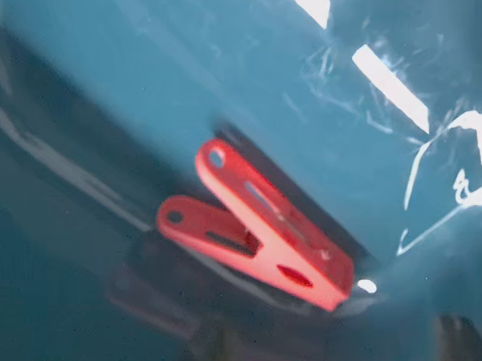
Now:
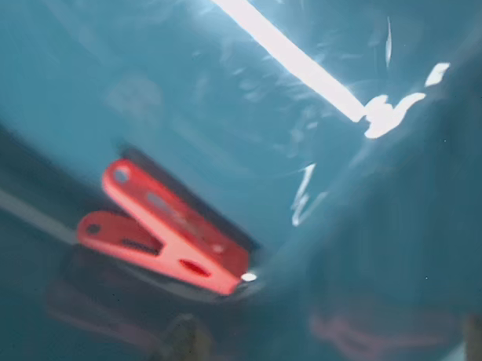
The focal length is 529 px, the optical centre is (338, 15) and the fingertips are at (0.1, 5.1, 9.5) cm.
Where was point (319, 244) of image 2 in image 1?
[453, 265]
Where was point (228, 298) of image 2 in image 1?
[330, 314]
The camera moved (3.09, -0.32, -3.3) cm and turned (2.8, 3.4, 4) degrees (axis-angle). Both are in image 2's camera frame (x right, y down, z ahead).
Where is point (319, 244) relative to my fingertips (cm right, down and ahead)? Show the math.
Match in image 1: (453, 265)
Lens distortion: small
Corrected for the turn = (453, 265) rotated by (-2.8, -3.4, -4) degrees = (441, 286)
Parallax in x = 441 - 319 = 122 px
Pixels from centre = 441 - 338 = 103 px
Depth = (focal length * move right - pixels from centre * move ahead) / parallax = (529 * 3.09 - 103 * (-3.3)) / 122 = (1634.61 - (-339.9)) / 122 = 1974.51 / 122 = 16.2 cm
Right of the camera ~ -0.6 cm
Down from the camera ~ 6.5 cm
From the fingertips = (right, down, depth) - fingertips = (-0.6, 6.5, 16.2) - (0.1, 5.1, 9.5) = (-0.7, 1.4, 6.7) cm
Between the fingers? no
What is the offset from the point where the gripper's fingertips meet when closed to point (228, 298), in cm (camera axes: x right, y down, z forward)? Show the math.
Match in image 1: (330, 314)
Lens distortion: small
Corrected for the turn = (330, 314) rotated by (-2.8, -3.4, -4) degrees = (320, 351)
Parallax in x = 320 - 228 = 92 px
Pixels from centre = 320 - 338 = -18 px
Depth = (focal length * move right - pixels from centre * move ahead) / parallax = (529 * 3.09 - (-18) * (-3.3)) / 92 = (1634.61 - 59.4) / 92 = 1575.21 / 92 = 17.1 cm
Right of the camera ~ -3.5 cm
Down from the camera ~ 8.5 cm
From the fingertips = (right, down, depth) - fingertips = (-3.5, 8.5, 17.1) - (0.1, 5.1, 9.5) = (-3.6, 3.4, 7.6) cm
Between the fingers? no
